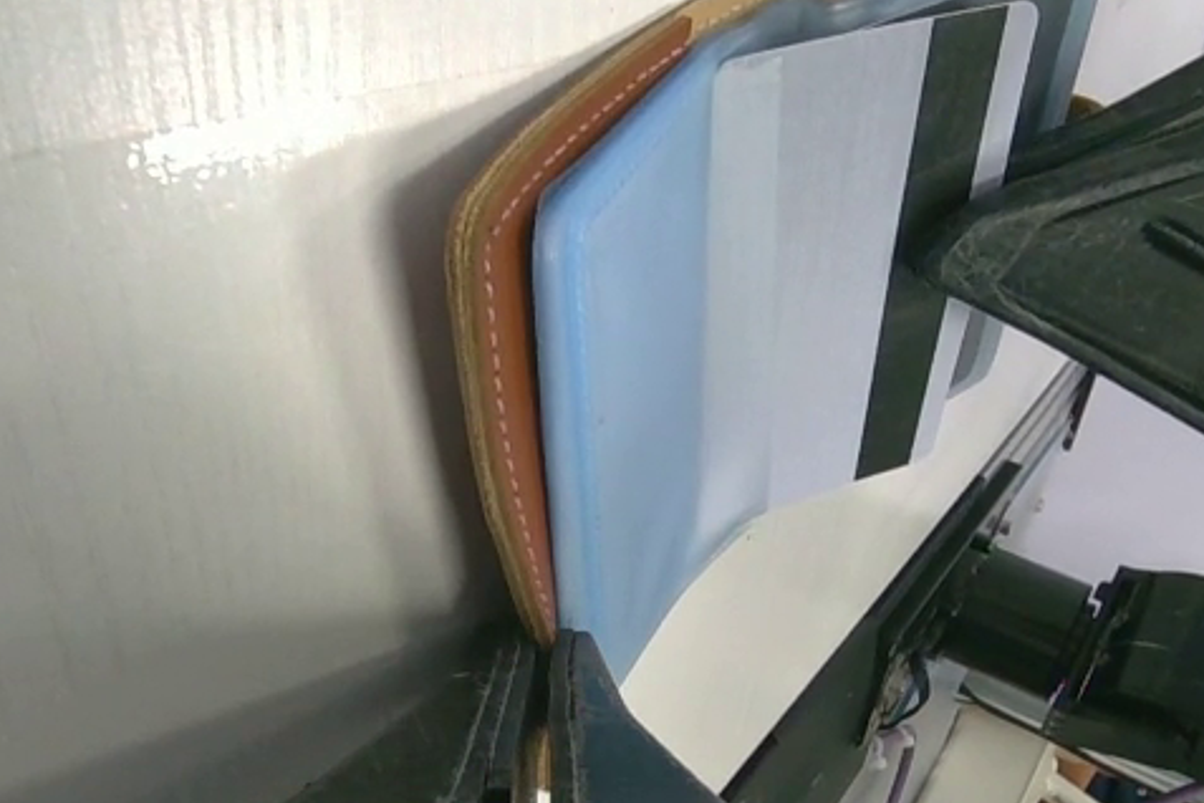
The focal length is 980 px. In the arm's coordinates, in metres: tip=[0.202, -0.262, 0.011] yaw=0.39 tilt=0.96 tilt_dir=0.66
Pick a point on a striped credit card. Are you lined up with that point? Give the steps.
Striped credit card: at (839, 243)
Where the gripper would land if lowered vertically: (506, 620)
Error right in the picture ≈ 0.063 m
Error up in the picture ≈ 0.045 m
Picture right, in the arm's axes = (cos(yaw), sin(yaw)) = (cos(0.39), sin(0.39)) = (0.925, 0.380)
Picture up, in the arm's axes = (-sin(yaw), cos(yaw)) = (-0.380, 0.925)
Move = error right × picture right + error up × picture up = 0.063 × (0.925, 0.380) + 0.045 × (-0.380, 0.925) = (0.041, 0.066) m
New position = tip + move = (0.202, -0.262) + (0.041, 0.066) = (0.243, -0.196) m
Length of the move = √(0.041² + 0.066²) = 0.078 m
Lined up (within 0.02 m)? 0.078 ≥ 0.02, so no
